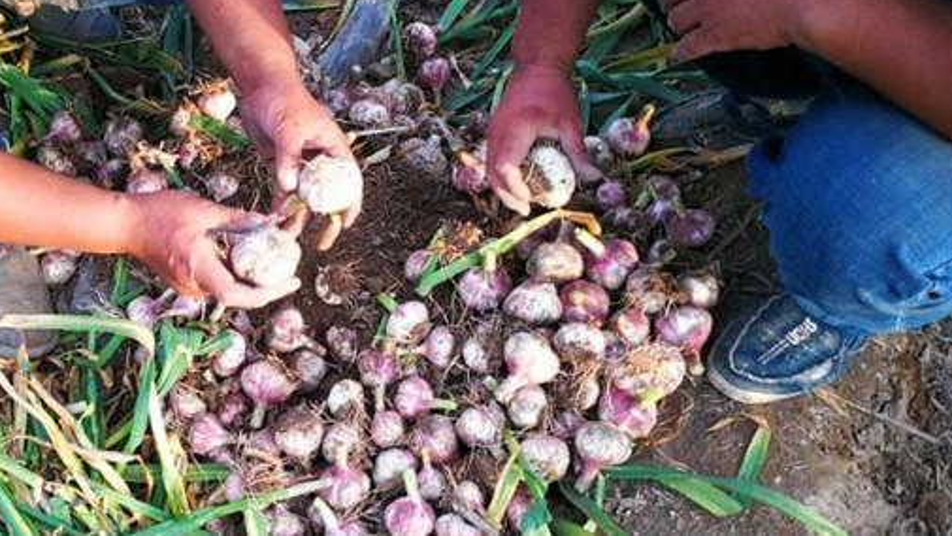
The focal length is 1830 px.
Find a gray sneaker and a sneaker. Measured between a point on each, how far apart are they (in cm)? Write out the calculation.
Gray sneaker: pixel (717, 121), depth ≈ 162.9 cm
Sneaker: pixel (779, 353), depth ≈ 144.0 cm
Difference across the image ≈ 19.2 cm
Depth difference = 162.9 - 144.0 = 18.9 cm
Straight-line distance = sqrt(difference across the image^2 + depth difference^2) = sqrt(19.2^2 + 18.9^2) = 26.9 cm
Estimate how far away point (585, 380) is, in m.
1.444
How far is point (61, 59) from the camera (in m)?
1.787
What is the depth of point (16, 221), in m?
1.397
